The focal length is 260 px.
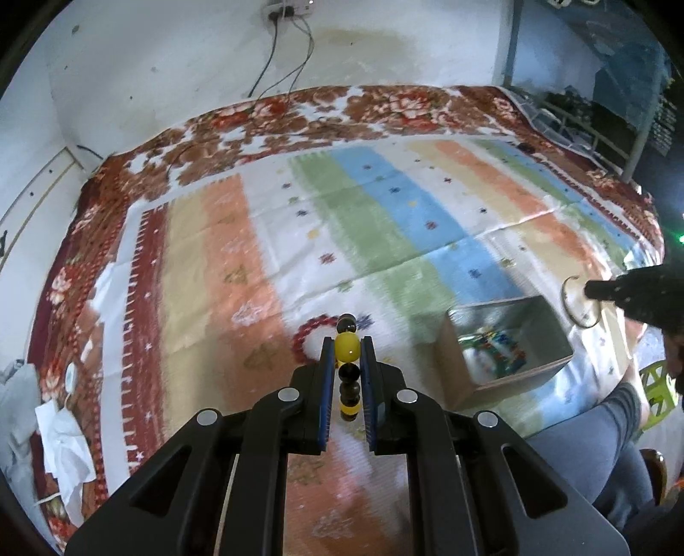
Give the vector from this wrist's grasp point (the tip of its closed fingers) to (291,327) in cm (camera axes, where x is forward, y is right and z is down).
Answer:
(18.4, -6.7, 2.1)

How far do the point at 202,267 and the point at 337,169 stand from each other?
35.8 centimetres

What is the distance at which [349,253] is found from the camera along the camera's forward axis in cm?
39.2

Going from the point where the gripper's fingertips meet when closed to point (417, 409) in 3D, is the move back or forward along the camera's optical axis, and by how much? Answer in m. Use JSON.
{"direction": "back", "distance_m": 0.064}

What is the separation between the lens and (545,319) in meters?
0.25

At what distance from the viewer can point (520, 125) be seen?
88.5cm

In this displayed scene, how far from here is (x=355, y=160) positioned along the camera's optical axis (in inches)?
22.96

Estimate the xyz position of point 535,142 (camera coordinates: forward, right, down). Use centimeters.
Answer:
(80.4, 82.5, -61.1)

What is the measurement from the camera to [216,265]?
0.38 metres

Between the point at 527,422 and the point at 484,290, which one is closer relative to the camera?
the point at 527,422

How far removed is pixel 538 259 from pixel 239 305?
506 millimetres

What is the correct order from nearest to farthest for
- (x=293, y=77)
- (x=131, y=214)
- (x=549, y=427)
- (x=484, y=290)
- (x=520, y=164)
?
(x=549, y=427) < (x=484, y=290) < (x=131, y=214) < (x=520, y=164) < (x=293, y=77)

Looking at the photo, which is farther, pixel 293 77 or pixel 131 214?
pixel 293 77

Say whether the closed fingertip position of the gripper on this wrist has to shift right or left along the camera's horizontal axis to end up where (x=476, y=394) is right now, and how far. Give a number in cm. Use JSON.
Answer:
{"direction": "right", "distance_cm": 12.0}

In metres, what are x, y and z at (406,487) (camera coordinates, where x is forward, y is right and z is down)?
(0.193, 0.058, 0.199)

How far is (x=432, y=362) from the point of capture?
0.28 meters

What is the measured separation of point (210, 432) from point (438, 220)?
0.46 m

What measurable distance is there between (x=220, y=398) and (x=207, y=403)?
0.02 metres

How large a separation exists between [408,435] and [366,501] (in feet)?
0.68

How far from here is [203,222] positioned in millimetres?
448

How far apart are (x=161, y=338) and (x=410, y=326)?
1.123 ft

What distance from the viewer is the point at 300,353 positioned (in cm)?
29.3

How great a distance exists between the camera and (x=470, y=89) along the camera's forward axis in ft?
2.94

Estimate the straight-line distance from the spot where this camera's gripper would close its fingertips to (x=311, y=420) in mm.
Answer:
64

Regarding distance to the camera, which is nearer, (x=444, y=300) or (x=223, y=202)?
(x=444, y=300)

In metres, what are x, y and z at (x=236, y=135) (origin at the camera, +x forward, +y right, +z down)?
(0.686, -0.348, -0.466)

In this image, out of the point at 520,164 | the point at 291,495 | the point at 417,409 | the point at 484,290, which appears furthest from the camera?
the point at 520,164
